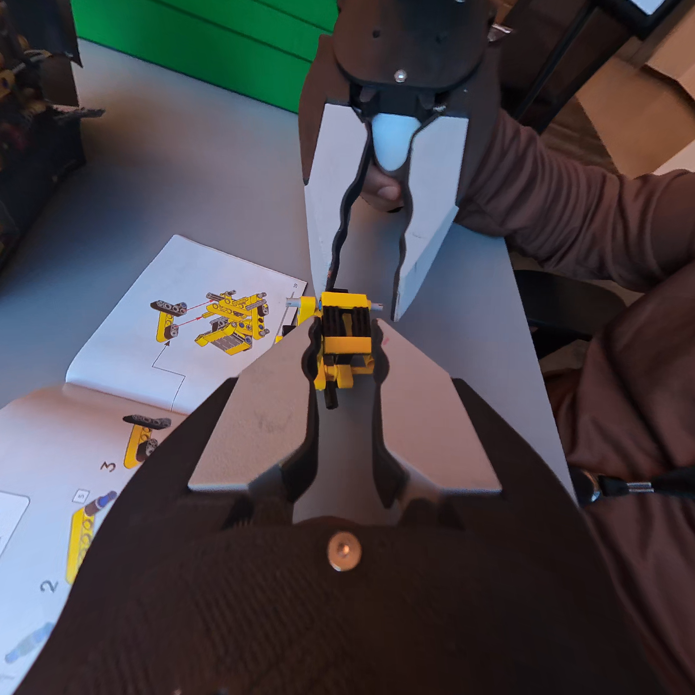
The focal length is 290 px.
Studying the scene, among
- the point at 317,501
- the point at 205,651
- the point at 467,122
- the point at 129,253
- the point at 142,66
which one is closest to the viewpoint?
the point at 205,651

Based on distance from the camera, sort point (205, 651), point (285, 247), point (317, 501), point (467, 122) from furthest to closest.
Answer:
point (285, 247)
point (317, 501)
point (467, 122)
point (205, 651)

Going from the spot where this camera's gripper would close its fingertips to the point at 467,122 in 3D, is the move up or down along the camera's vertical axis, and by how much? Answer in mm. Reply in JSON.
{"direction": "up", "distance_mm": 94}

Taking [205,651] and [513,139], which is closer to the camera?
[205,651]

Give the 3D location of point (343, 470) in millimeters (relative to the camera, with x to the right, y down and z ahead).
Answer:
(-2, 75, 178)

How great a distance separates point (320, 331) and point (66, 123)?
0.744 ft

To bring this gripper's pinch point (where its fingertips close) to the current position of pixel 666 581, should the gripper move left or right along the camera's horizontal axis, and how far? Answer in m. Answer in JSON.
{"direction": "right", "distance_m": 0.240}

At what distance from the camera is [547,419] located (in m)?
0.237

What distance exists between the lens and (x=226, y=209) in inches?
9.46

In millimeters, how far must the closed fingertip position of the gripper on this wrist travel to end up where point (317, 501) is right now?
106

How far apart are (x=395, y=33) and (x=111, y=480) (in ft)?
0.784

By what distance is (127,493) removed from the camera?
0.203ft

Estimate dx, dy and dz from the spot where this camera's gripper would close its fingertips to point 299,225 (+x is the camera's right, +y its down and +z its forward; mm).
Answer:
(-42, -92, 104)

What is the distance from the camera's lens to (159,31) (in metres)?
0.271

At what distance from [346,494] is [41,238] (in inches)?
9.93

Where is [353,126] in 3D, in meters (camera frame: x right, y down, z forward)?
(0.003, -0.112, 0.148)

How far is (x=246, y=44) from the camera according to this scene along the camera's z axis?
27.2 cm

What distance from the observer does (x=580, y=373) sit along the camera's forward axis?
1.084 feet

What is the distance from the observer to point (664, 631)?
0.699 ft

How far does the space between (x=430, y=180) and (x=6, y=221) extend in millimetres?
238

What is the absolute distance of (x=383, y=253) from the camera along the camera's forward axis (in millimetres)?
269

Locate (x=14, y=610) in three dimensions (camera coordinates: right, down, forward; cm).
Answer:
(-11.6, 9.1, 10.1)

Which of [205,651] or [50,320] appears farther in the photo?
[50,320]

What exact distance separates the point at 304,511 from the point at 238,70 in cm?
40.0

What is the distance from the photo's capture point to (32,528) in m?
0.109

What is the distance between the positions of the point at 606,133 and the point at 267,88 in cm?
400.6

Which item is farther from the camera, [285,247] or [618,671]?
[285,247]
